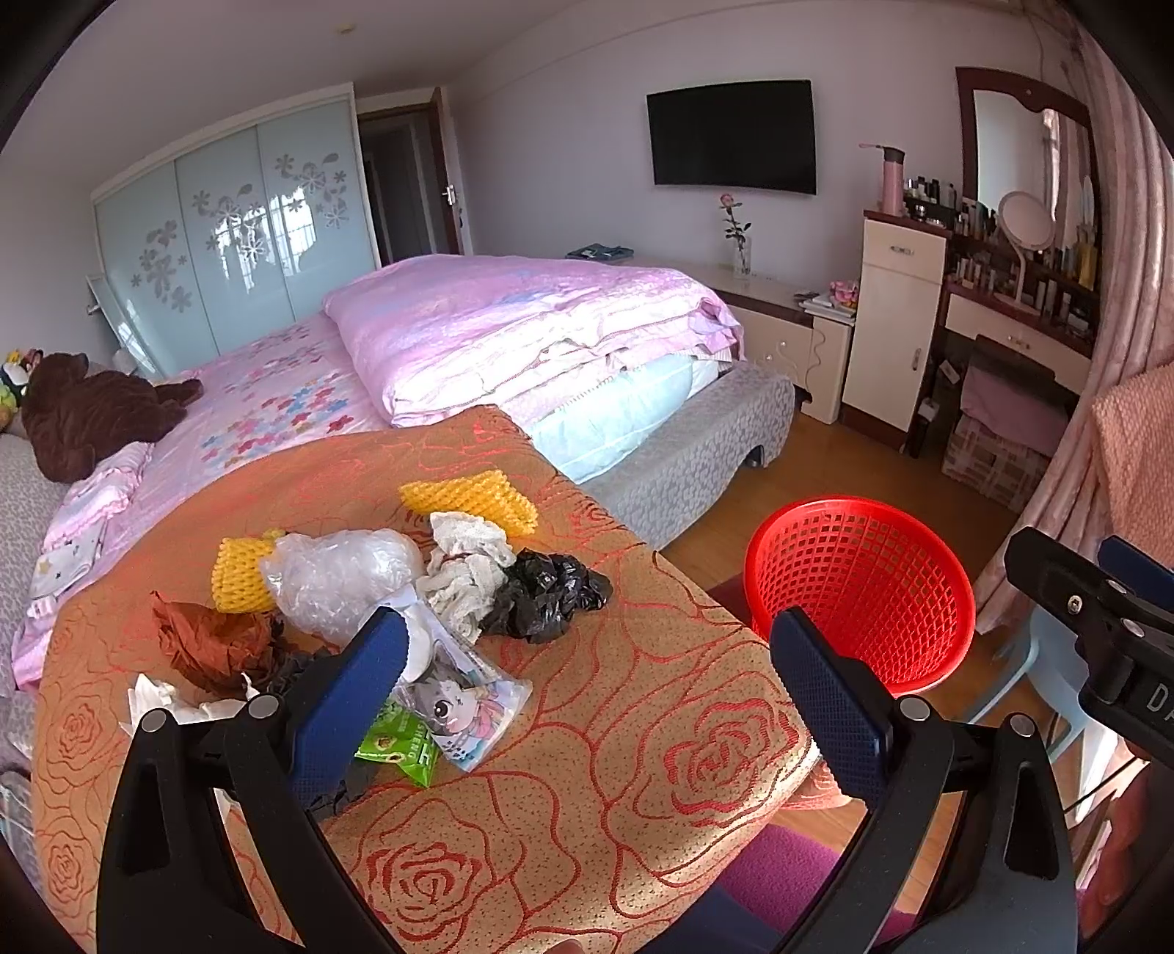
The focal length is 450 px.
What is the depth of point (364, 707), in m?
0.080
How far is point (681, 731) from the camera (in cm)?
18.8
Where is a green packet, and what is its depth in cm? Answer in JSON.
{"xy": [397, 740], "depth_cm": 15.7}
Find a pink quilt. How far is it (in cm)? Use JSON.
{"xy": [287, 389], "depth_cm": 99.4}
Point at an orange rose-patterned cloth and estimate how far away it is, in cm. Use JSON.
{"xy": [658, 740], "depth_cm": 18.6}
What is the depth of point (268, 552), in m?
0.217
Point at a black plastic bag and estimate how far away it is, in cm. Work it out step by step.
Position in the image: (540, 594)
Edge pixels: (530, 642), (570, 556)
Apparent span = sqrt((570 - 530)**2 + (642 - 556)**2) = 95 px
Actual span ~ 4.8 cm
Depth = focal length * actual span / apparent span = 450 * 4.8 / 95 = 22.7 cm
